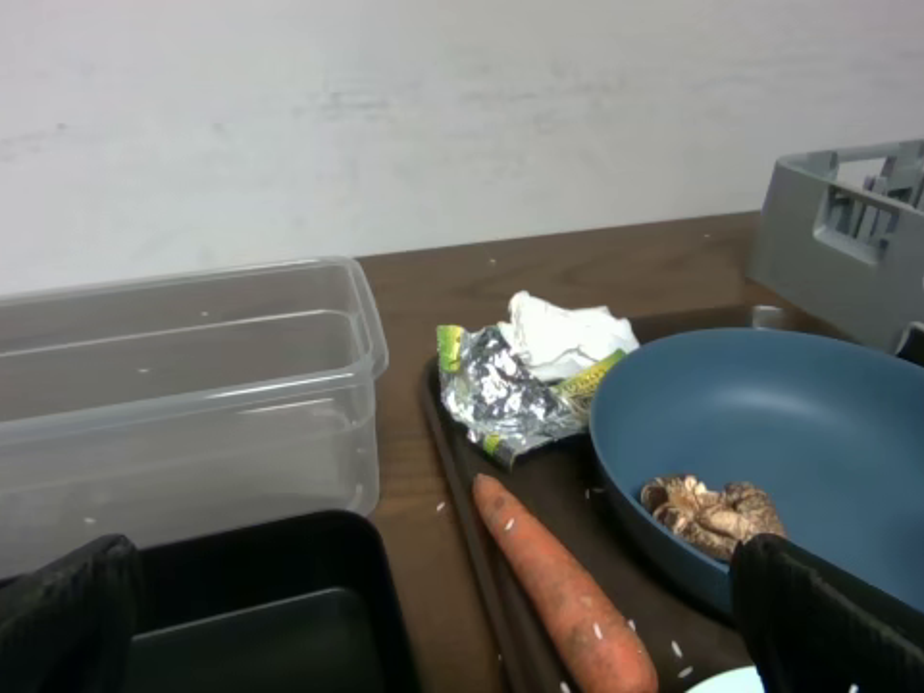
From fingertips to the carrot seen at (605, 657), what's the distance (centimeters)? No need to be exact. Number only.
16

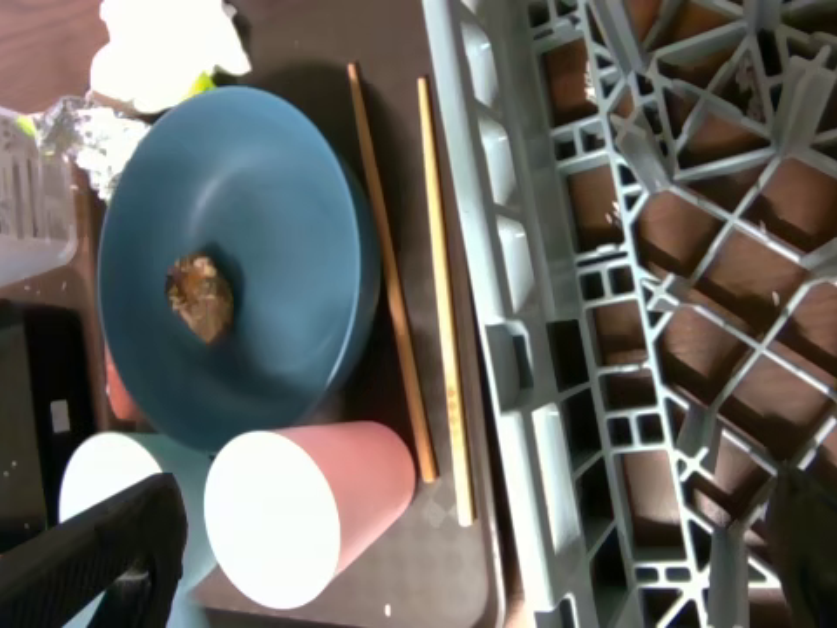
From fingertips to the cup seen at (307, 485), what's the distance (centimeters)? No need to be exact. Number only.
17

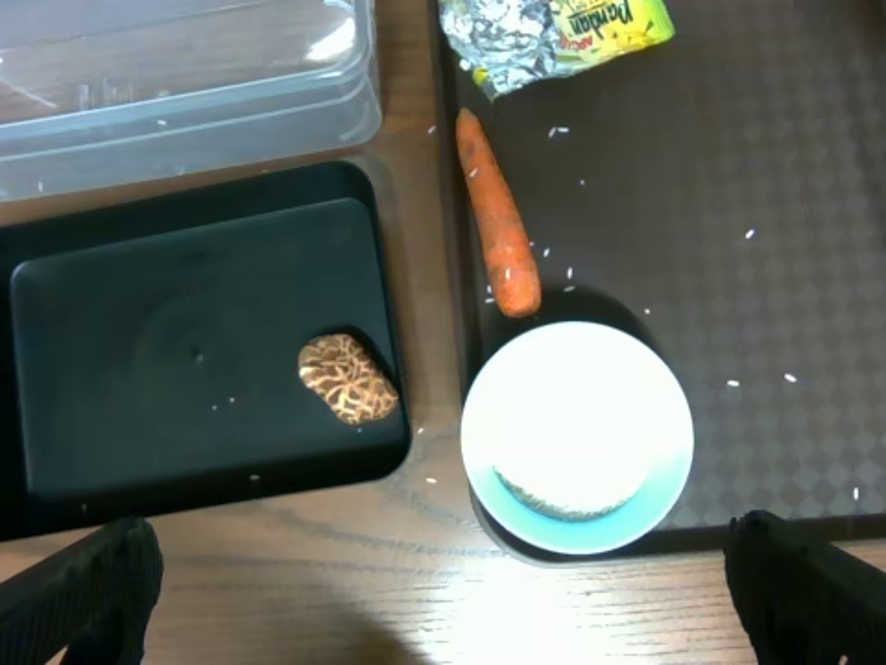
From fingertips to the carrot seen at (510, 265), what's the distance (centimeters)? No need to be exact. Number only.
26

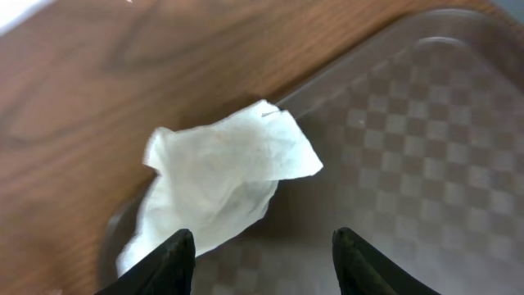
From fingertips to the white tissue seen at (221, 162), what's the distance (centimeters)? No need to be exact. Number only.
7

